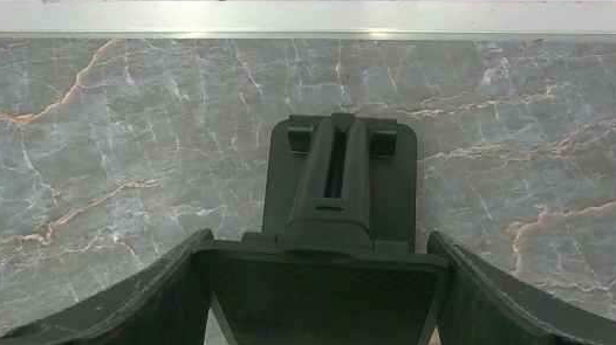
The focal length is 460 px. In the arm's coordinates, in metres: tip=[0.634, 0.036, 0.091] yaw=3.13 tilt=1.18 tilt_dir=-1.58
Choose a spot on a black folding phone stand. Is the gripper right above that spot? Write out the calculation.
Black folding phone stand: at (329, 284)
Spot straight below the gripper: (323, 243)
Gap right in the picture: about 0.002 m
Gap up in the picture: about -0.015 m
Picture right, in the arm's axes = (cos(yaw), sin(yaw)) = (cos(3.13), sin(3.13)) = (-1.000, 0.012)
Picture up, in the arm's axes = (-sin(yaw), cos(yaw)) = (-0.012, -1.000)
Move = gap right * picture right + gap up * picture up = 0.002 * (-1.000, 0.012) + (-0.015) * (-0.012, -1.000) = (-0.002, 0.015) m
New position = tip + move = (0.634, 0.036) + (-0.002, 0.015) = (0.632, 0.051) m
Distance to move = sqrt((-0.002)^2 + 0.015^2) = 0.015 m
Lined up (within 0.02 m)? 0.015 < 0.02, so yes
